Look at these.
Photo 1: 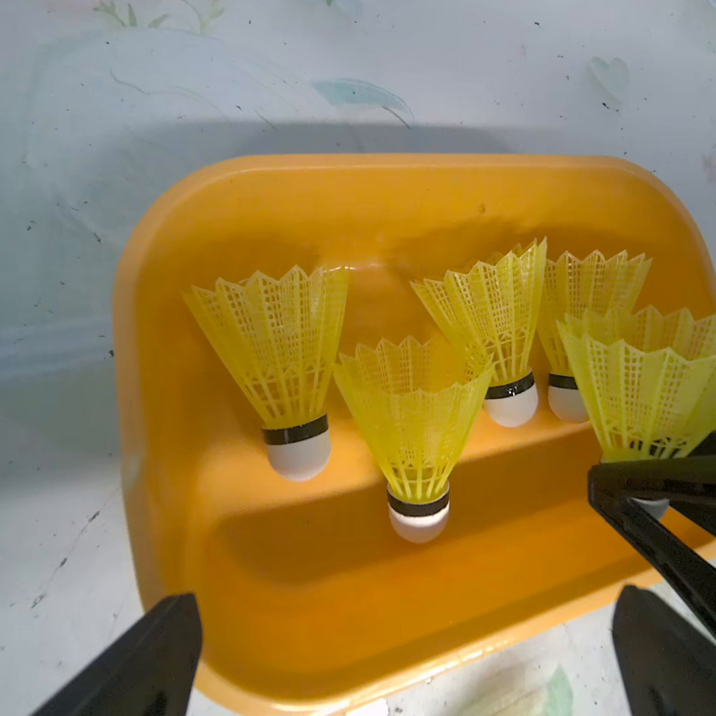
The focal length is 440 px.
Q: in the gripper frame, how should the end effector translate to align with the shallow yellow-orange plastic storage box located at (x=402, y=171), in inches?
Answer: Move 0.1 in to the left and 2.6 in up to align with the shallow yellow-orange plastic storage box located at (x=402, y=171).
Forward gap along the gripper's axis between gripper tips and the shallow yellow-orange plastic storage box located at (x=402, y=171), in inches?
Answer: 4.6 in in the pointing direction.
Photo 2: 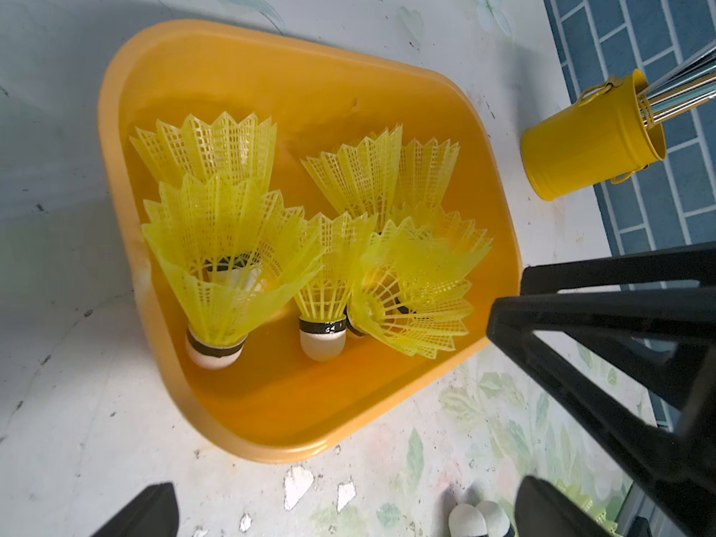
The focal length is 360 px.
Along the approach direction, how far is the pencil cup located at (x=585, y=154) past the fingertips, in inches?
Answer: 13.9 in forward.
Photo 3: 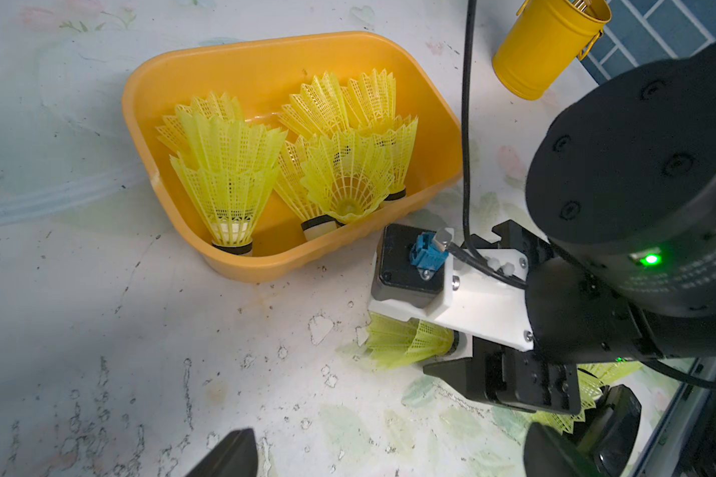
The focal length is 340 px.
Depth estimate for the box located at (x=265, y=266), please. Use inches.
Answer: 8.0 in from the camera.
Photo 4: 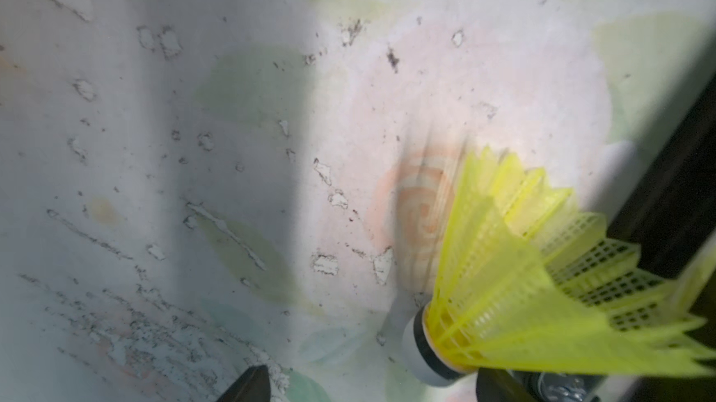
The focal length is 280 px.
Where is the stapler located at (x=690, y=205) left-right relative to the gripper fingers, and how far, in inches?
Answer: My estimate is 4.0 in to the right.
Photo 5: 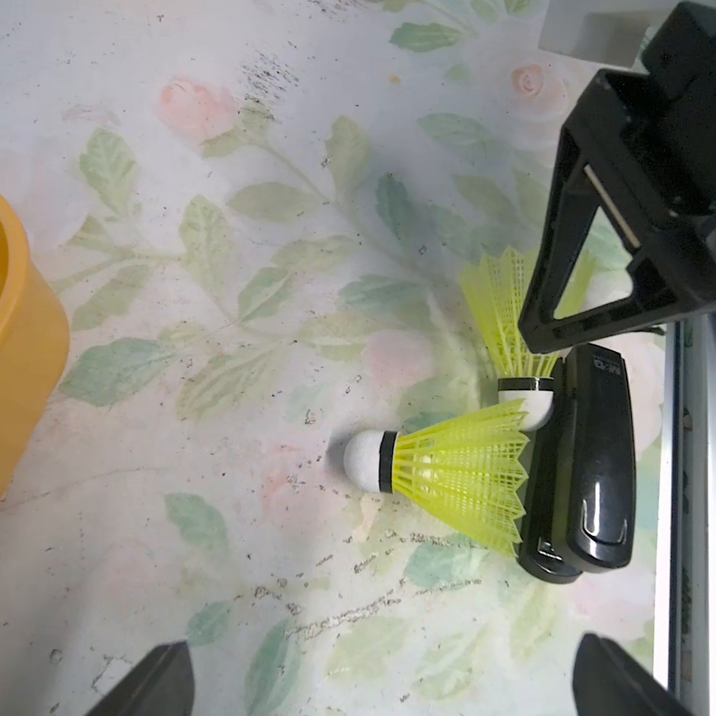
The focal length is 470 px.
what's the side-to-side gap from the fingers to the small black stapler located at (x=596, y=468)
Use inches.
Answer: Close to 3.6 in to the right.
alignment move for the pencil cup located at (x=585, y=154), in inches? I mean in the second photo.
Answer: Move 10.5 in to the right and 0.9 in up to align with the pencil cup located at (x=585, y=154).
